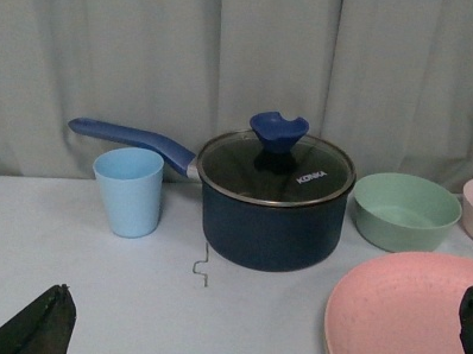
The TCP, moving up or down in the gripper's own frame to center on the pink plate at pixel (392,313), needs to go 24.6cm down.
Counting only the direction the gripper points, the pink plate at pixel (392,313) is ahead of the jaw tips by 24.2cm.
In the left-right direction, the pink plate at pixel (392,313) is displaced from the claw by 15.6cm to the right.
